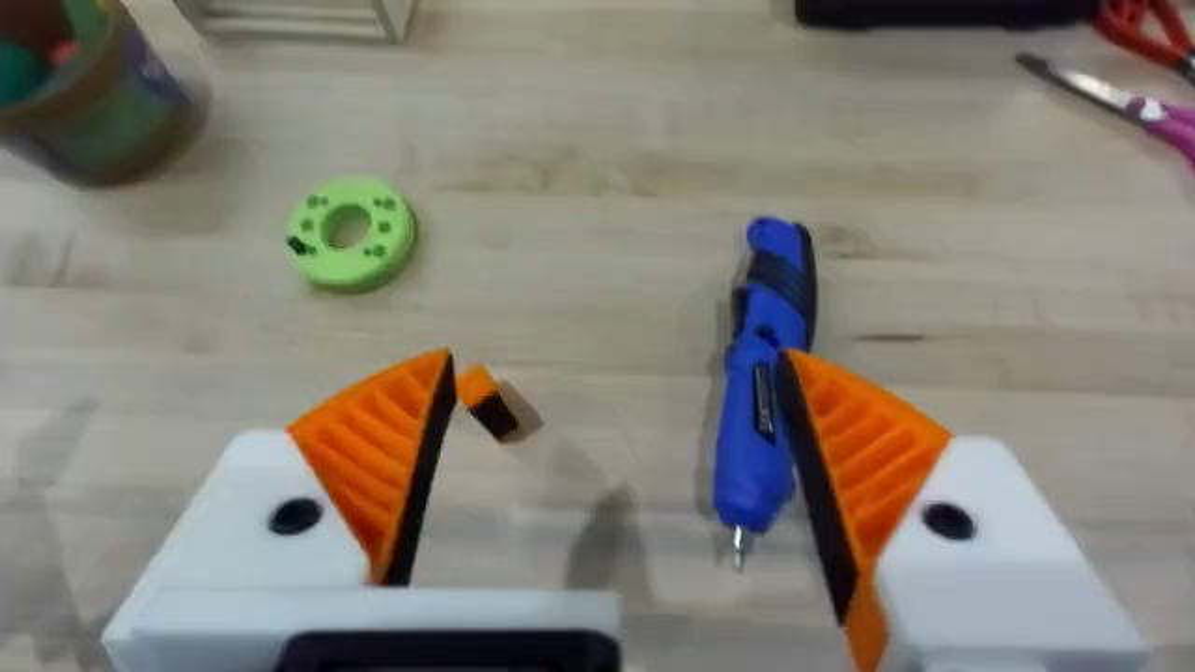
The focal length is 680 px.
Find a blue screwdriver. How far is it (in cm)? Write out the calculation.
Pixel: (773, 307)
Opposite edges: (741, 570), (784, 220)
Apparent size = sqrt((784 - 741)**2 + (570 - 220)**2) = 353 px
Physical size ~ 22.7 cm
Distance from the camera = focal length * physical size / apparent size = 680 * 22.7 / 353 = 43.7 cm
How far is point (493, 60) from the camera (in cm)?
56.6
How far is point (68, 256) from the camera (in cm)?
51.8
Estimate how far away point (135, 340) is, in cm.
49.0
